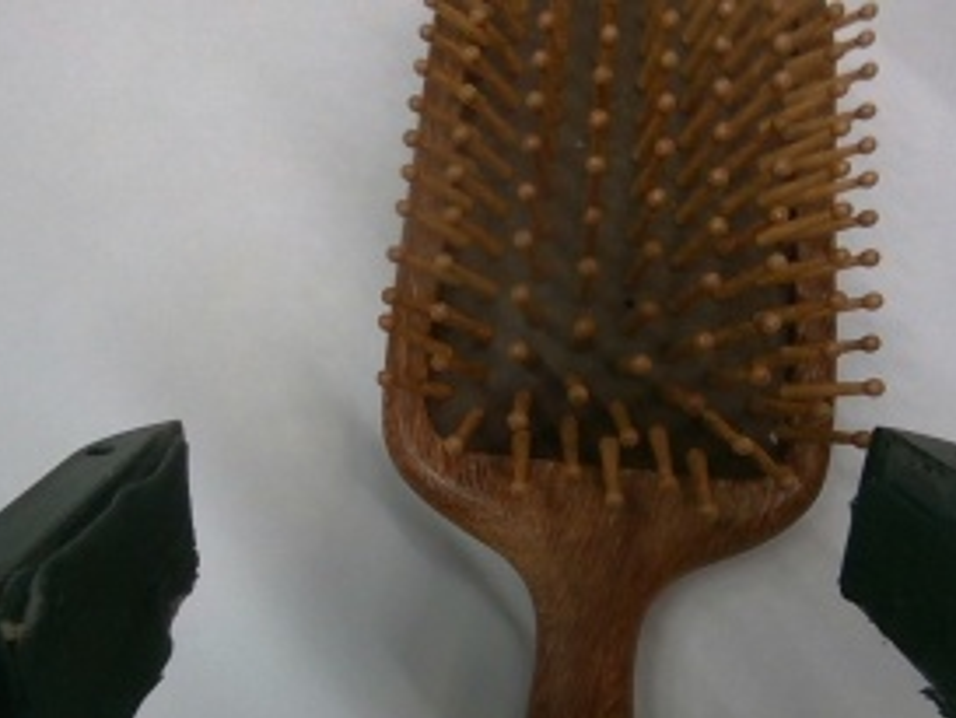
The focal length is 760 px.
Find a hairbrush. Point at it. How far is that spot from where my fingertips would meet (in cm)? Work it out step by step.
Where the fingertips would meet: at (499, 478), depth: about 11.2 cm
Hairbrush: at (618, 302), depth: about 13.6 cm
Forward = object depth - fingertip depth = 13.6 - 11.2 = 2.4 cm
Right of the fingertips: about 2.3 cm
Down from the fingertips: about -3.0 cm
Distance = sqrt(forward^2 + right^2 + down^2) = sqrt(2.4^2 + 2.3^2 + (-3.0)^2) = 4.5 cm
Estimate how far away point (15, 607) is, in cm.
6.1
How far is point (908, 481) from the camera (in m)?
0.079
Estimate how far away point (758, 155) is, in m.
0.142
